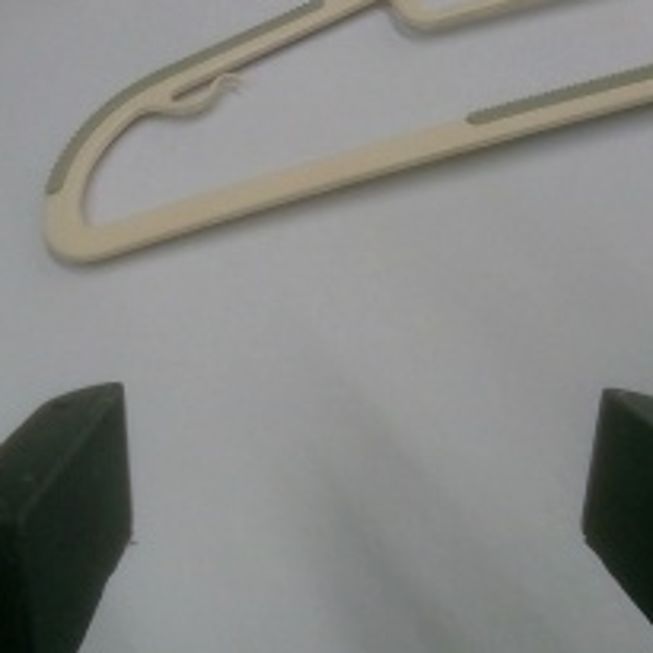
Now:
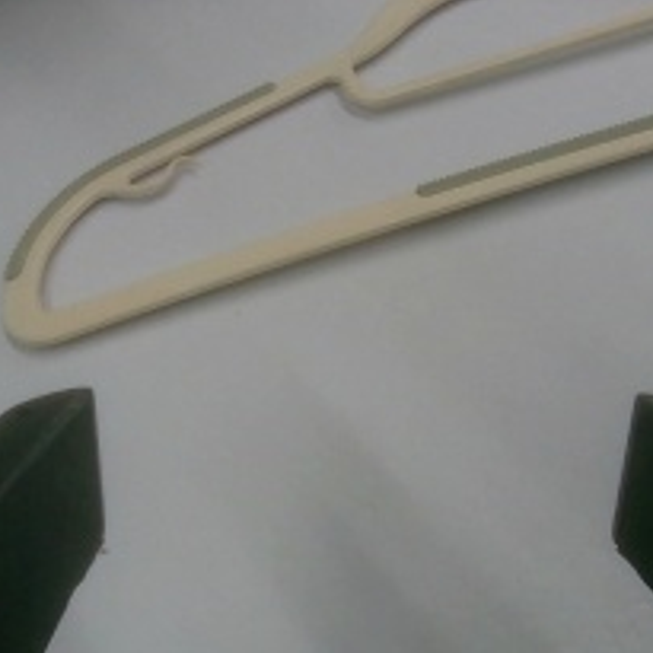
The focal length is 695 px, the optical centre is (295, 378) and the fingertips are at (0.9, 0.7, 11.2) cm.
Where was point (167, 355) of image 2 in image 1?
[205, 278]
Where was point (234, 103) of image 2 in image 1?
[283, 18]
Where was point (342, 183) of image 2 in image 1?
[390, 107]
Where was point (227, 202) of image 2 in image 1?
[271, 123]
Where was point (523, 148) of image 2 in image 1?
[579, 78]
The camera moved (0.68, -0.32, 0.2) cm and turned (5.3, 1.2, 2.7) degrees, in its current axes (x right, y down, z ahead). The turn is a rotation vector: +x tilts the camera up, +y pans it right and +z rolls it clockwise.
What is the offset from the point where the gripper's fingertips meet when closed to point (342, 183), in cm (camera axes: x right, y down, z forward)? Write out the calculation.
In image 1: (390, 107)
Lens distortion: small
Corrected for the turn = (390, 107) rotated by (-5.3, -1.2, -2.7) degrees = (362, 176)
Shift in x = 362 − 342 = 20 px
Pixels from centre = 362 − 295 = 67 px
Depth = (focal length × move right − pixels from centre × move ahead) ÷ shift = (695 × 0.68 − 67 × 0.2) ÷ 20 = (472.6 − 13.4) ÷ 20 = 459.2 ÷ 20 = 23.0 cm
Right of the camera = (x − centre x) × depth ÷ focal length = (342 − 295) × 23.0 ÷ 695 = 1.6 cm
Down from the camera = (y − centre y) × depth ÷ focal length = (183 − 378) × 23.0 ÷ 695 = -6.5 cm
Offset = (right, down, depth) − fingertips = (1.6, -6.5, 23.0) − (0.9, 0.7, 11.2) = (0.7, -7.2, 11.8) cm
Between the fingers? no
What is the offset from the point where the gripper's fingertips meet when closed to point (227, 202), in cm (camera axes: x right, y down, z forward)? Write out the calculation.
In image 1: (271, 123)
Lens distortion: small
Corrected for the turn = (271, 123) rotated by (-5.3, -1.2, -2.7) degrees = (247, 195)
Shift in x = 247 − 227 = 20 px
Pixels from centre = 247 − 295 = -48 px
Depth = (focal length × move right − pixels from centre × move ahead) ÷ shift = (695 × 0.68 − (-48) × 0.2) ÷ 20 = (472.6 − (-9.6)) ÷ 20 = 482.2 ÷ 20 = 24.1 cm
Right of the camera = (x − centre x) × depth ÷ focal length = (227 − 295) × 24.1 ÷ 695 = -2.4 cm
Down from the camera = (y − centre y) × depth ÷ focal length = (202 − 378) × 24.1 ÷ 695 = -6.1 cm
Offset = (right, down, depth) − fingertips = (-2.4, -6.1, 24.1) − (0.9, 0.7, 11.2) = (-3.3, -6.8, 12.9) cm
Between the fingers? no
